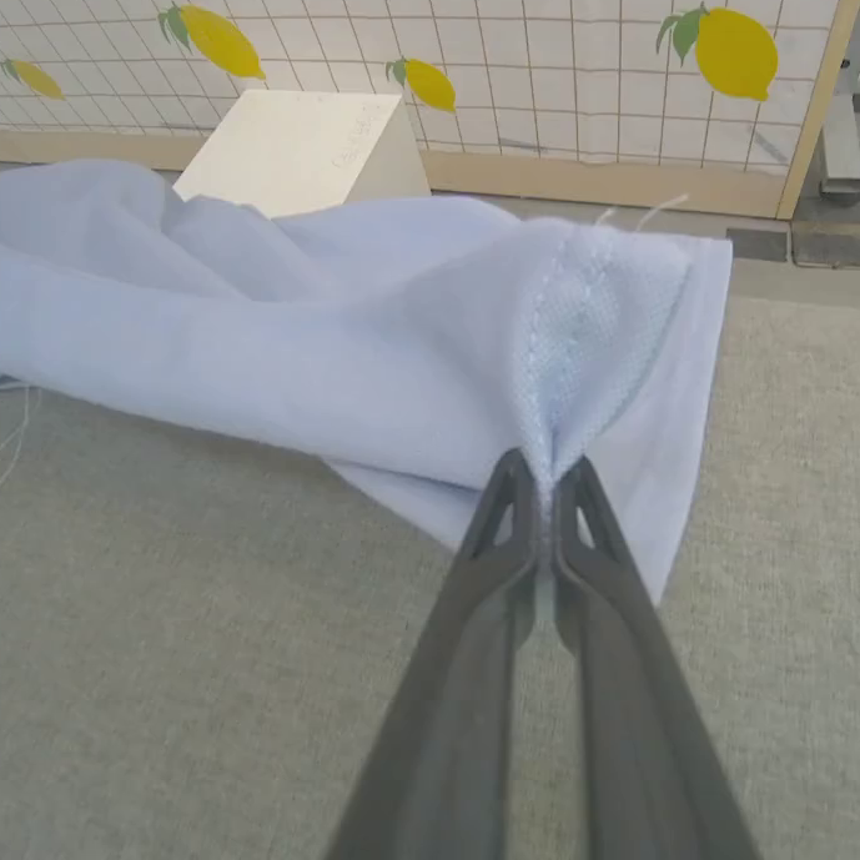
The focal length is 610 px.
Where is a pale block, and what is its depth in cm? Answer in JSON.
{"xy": [306, 150], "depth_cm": 67.3}
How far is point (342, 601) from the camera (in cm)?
19.3
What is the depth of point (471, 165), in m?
0.76
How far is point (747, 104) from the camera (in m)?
0.60
